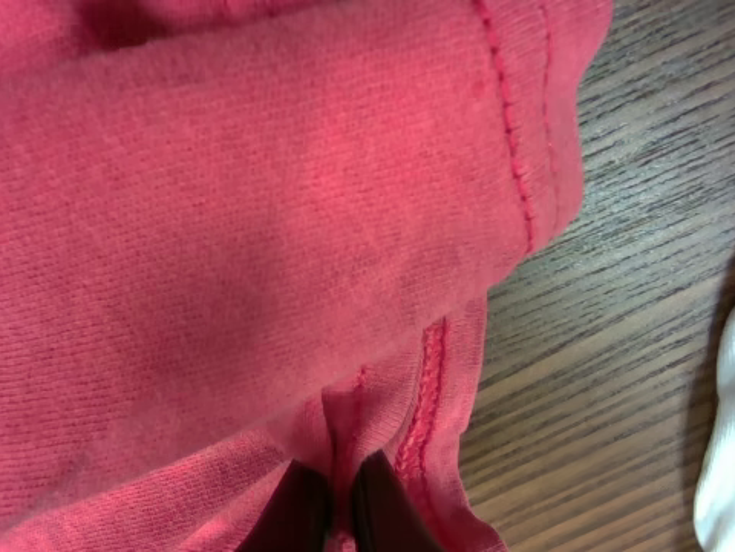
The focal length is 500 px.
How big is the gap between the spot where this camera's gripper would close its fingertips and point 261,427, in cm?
1.9

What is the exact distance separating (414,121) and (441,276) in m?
0.024

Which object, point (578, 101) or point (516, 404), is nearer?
point (578, 101)

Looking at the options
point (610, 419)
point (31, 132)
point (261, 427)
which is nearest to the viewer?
point (31, 132)

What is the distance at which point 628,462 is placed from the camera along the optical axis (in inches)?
4.59

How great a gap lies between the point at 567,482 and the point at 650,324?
0.140ft

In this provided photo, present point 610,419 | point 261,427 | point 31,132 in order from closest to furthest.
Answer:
point 31,132 → point 261,427 → point 610,419

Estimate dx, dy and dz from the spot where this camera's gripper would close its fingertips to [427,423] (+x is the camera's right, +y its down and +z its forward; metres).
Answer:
(0.016, -0.006, 0.002)

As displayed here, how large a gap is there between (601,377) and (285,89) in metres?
0.083

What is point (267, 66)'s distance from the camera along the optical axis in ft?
0.201

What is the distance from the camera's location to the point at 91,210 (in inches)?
2.46

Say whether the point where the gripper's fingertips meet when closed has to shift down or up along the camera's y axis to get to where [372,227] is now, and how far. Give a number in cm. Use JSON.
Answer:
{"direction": "up", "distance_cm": 4.1}

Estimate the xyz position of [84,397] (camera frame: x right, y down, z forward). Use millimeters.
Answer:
(-40, 17, 69)

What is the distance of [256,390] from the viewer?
76mm

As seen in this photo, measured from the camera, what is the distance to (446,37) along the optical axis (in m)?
0.064

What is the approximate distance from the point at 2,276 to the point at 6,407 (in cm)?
1.9

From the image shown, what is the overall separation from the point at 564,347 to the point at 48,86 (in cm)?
9.4

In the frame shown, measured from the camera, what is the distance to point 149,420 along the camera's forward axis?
74 millimetres

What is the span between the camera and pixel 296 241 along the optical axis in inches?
2.75

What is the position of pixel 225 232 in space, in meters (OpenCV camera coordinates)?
(-0.020, -0.006, 0.068)

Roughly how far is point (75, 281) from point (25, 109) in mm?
22

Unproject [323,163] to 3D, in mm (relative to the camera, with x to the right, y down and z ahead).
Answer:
(-6, -15, 67)

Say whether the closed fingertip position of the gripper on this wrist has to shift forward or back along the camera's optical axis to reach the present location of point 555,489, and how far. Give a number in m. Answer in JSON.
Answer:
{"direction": "forward", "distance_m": 0.021}

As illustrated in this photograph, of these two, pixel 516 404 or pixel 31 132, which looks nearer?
pixel 31 132

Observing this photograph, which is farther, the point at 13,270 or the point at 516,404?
the point at 516,404

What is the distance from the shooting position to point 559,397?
0.103 m

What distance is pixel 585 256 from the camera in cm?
8.9
